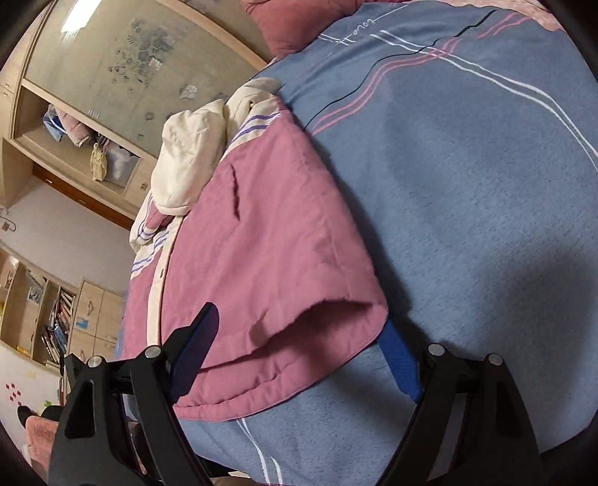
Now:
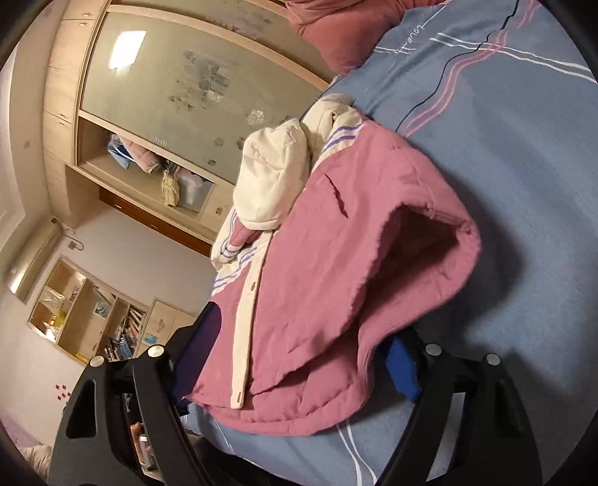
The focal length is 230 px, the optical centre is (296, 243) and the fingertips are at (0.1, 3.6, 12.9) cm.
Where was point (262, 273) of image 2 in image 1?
[170, 260]
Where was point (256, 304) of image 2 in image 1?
[163, 292]
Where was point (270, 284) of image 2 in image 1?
[174, 273]
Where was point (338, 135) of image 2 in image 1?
[250, 124]
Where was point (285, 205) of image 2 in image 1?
[194, 192]
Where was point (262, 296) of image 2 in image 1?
[168, 285]
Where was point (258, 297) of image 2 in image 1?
[165, 285]
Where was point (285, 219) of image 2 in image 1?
[193, 206]
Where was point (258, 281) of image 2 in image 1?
[166, 268]
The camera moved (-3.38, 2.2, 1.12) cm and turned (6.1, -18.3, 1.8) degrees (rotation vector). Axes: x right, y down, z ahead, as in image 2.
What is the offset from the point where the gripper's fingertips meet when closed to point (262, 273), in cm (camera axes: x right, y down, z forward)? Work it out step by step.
Match in image 1: (170, 260)
Lens distortion: too large to triangulate
Estimated depth ≈ 33.4 cm
Right of the camera = (x - centre x) × depth / focal length = (262 - 296) × 33.4 / 230 = -4.9 cm
Down from the camera = (y - centre y) × depth / focal length = (273 - 243) × 33.4 / 230 = 4.4 cm
Offset = (right, down, depth) - fingertips = (-4.9, 4.4, 33.4) - (0.1, 3.6, 12.9) = (-5.0, 0.8, 20.5) cm
If I closed now, would that point be between the fingertips? no
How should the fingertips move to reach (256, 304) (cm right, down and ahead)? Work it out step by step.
Match in image 1: (163, 292)
Lens distortion: too large to triangulate
Estimated depth ≈ 30.0 cm
Right of the camera ≈ -5.3 cm
Down from the camera ≈ 8.2 cm
Offset = (right, down, depth) - fingertips = (-5.3, 8.2, 30.0) - (0.1, 3.6, 12.9) = (-5.4, 4.6, 17.1) cm
If I closed now, would that point be between the fingertips? no
